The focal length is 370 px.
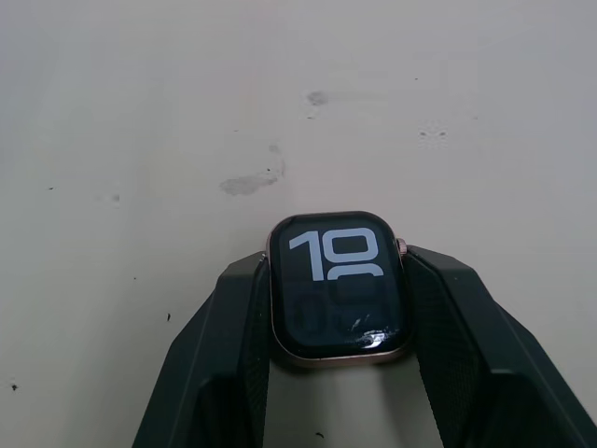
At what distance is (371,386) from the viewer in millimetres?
95

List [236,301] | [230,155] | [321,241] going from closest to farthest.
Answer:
[236,301]
[321,241]
[230,155]

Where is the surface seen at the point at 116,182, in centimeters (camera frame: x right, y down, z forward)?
(-6.0, -1.3, 12.0)

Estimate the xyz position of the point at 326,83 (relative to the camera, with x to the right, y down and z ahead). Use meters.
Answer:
(0.011, -0.055, 0.148)

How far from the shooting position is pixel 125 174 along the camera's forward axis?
0.12m

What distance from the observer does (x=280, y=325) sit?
87mm

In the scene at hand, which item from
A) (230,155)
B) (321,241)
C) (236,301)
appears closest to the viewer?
(236,301)

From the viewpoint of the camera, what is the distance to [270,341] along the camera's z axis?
3.68 inches

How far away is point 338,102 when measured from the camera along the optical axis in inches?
5.58

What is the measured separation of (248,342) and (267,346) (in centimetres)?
2.2

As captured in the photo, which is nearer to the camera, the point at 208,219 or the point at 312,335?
the point at 312,335

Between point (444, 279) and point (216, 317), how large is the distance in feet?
0.15

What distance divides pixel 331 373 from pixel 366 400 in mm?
11

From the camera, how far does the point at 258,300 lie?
7.7cm

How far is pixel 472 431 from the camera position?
6.4 centimetres

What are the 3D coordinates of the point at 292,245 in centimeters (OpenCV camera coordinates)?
(-0.2, 0.6, 9.6)

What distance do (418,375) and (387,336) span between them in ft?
0.06

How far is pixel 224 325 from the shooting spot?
66mm

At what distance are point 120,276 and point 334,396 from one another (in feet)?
0.22

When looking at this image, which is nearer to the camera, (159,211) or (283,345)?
(283,345)

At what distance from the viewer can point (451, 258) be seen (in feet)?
0.28

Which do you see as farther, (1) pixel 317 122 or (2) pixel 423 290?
(1) pixel 317 122

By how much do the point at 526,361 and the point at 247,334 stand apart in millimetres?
46
